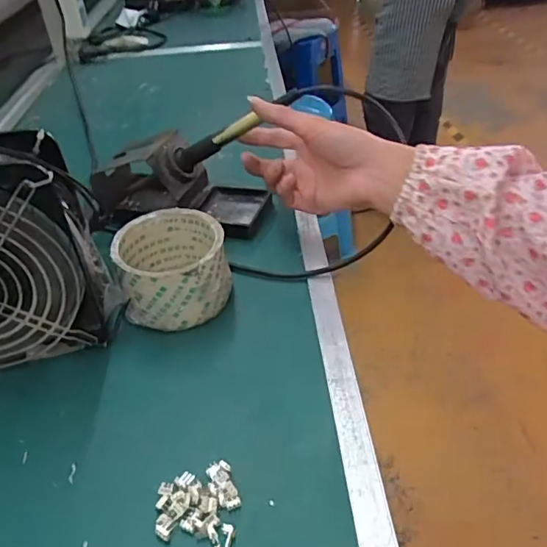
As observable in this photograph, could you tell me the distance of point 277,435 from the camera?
0.31 m

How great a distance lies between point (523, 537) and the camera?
101.4cm

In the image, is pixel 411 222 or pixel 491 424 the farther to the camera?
pixel 491 424

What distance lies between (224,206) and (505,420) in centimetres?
104.8

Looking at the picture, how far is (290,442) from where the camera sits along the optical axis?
0.30 meters

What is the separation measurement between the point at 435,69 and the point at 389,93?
0.582 feet

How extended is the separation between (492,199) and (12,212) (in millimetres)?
311

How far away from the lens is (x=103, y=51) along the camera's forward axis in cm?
96.4

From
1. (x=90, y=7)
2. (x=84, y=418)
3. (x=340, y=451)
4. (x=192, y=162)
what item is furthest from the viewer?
(x=90, y=7)

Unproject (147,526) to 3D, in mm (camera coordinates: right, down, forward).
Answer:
(-66, 133, 268)

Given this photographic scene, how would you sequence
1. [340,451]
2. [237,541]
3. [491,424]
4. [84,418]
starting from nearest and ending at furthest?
[237,541]
[340,451]
[84,418]
[491,424]

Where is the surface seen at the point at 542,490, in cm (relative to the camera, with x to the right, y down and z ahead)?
(58.8, 47.3, 111.5)

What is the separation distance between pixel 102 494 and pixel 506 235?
31.8cm

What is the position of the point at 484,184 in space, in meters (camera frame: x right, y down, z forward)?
(0.149, -0.063, 0.361)

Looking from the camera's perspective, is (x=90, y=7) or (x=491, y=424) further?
(x=90, y=7)

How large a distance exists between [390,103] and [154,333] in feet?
4.80

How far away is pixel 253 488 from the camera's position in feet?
0.92

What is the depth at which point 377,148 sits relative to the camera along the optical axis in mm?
404

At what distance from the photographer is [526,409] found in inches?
49.11

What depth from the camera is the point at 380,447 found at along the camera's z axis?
3.806 ft

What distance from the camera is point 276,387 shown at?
13.27 inches

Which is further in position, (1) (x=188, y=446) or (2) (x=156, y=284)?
(2) (x=156, y=284)

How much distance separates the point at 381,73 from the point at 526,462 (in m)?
1.11
